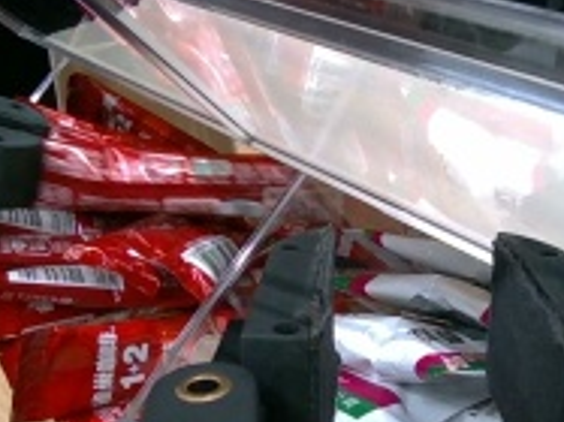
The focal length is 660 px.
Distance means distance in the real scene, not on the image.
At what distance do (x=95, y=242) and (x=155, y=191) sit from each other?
0.031 metres

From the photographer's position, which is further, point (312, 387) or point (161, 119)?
point (161, 119)

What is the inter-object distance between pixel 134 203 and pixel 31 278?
43 millimetres

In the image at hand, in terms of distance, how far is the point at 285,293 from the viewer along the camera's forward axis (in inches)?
3.35

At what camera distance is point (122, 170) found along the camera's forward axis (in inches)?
8.99

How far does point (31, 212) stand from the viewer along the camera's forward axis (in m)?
0.236

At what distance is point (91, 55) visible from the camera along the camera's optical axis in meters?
0.240

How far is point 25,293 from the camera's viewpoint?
201mm

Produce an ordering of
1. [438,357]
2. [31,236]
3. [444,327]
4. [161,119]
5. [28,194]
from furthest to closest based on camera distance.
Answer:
[161,119], [31,236], [28,194], [444,327], [438,357]

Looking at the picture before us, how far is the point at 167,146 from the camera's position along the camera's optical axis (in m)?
0.244

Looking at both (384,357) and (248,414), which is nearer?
(248,414)

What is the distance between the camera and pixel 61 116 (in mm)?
246

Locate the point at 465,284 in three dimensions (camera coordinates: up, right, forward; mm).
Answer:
(-19, 48, 166)

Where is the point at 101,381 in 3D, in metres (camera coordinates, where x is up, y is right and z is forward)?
(-0.045, -0.047, 0.177)

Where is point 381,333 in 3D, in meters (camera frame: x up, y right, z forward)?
(-0.030, 0.025, 0.157)

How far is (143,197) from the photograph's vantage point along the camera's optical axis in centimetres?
22.6

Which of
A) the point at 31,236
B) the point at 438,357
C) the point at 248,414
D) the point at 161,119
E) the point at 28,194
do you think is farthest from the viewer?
the point at 161,119

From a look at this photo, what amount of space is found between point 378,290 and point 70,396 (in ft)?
0.283

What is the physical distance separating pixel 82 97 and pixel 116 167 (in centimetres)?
4.7

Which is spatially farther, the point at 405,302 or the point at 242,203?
the point at 242,203

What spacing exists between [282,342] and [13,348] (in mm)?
145

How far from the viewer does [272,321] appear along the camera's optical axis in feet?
0.257

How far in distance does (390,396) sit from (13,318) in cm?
11.8
